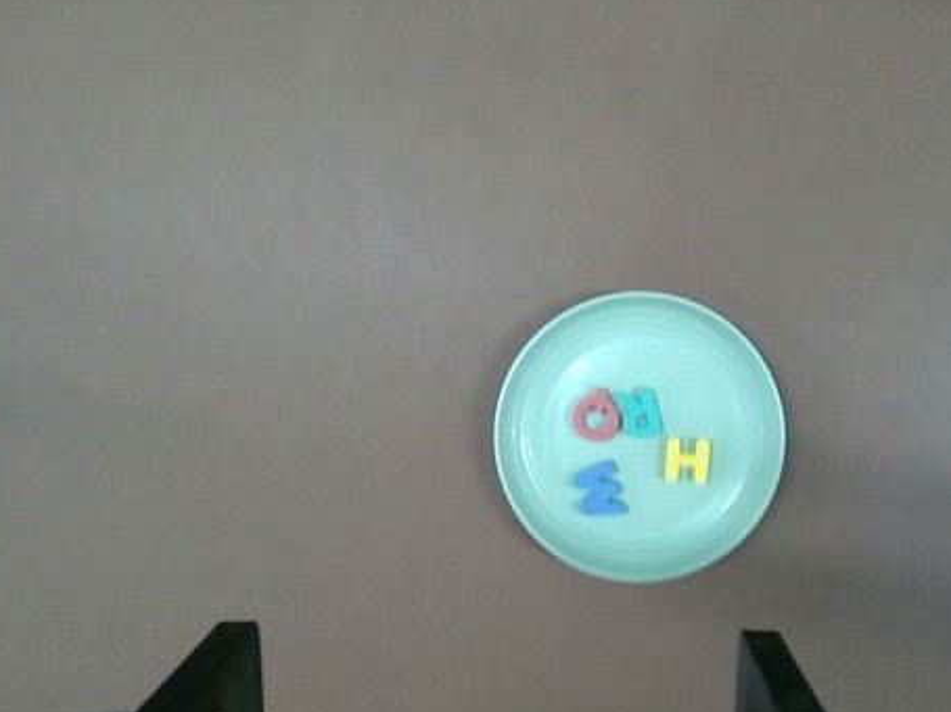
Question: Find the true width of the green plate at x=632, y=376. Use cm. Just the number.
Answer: 20.0

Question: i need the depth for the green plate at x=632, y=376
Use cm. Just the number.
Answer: 57.9

